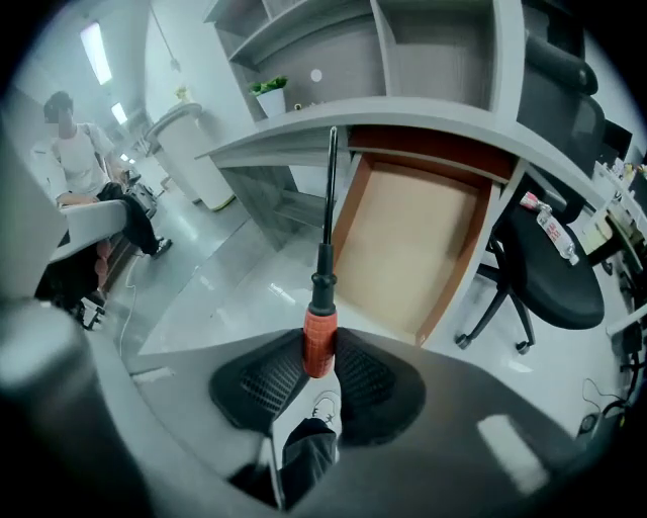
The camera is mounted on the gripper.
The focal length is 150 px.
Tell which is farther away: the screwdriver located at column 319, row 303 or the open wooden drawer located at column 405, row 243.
open wooden drawer
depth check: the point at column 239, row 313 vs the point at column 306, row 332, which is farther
point at column 239, row 313
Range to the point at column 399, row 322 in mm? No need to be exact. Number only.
228
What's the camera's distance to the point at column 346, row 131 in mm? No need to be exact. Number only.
173
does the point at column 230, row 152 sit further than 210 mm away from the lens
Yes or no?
yes
